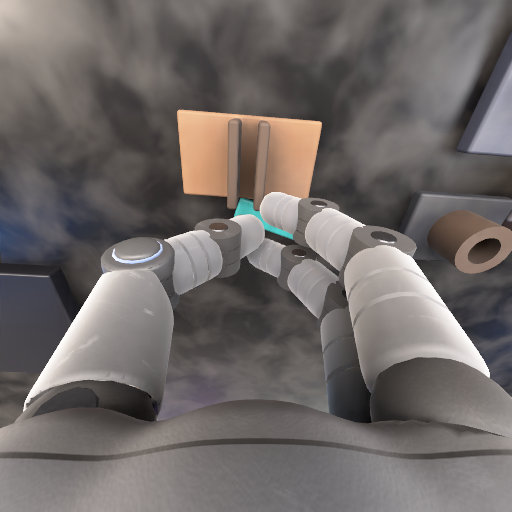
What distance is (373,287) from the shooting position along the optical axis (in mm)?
69

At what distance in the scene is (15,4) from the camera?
12.4 centimetres

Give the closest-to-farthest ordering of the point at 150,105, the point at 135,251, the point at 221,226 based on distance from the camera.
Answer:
the point at 135,251, the point at 221,226, the point at 150,105

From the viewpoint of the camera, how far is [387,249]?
8.1cm

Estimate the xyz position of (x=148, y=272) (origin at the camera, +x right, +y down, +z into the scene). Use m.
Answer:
(-0.038, 0.006, 0.084)

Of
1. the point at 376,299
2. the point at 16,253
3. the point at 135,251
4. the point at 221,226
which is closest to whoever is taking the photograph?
the point at 376,299

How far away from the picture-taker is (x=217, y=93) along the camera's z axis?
5.69 inches

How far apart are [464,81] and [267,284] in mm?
192

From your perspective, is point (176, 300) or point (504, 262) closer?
point (176, 300)

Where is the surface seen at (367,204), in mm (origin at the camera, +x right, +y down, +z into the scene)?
(86, -40, 181)

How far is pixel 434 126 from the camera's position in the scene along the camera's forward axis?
15.4 centimetres

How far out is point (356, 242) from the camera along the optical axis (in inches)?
3.56

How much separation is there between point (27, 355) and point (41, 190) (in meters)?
0.189

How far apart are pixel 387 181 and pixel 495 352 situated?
267 millimetres

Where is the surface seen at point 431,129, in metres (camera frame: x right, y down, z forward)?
(0.115, -0.083, 0.155)

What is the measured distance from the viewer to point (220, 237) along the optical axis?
114 mm

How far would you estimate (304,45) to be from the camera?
0.133 meters

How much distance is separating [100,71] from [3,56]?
5.3 centimetres

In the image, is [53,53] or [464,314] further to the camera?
[464,314]

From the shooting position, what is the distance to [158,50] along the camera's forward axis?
134 mm

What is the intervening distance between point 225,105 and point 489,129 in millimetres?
163

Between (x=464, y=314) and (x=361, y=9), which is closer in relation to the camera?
(x=361, y=9)

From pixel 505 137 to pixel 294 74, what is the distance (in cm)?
13.7
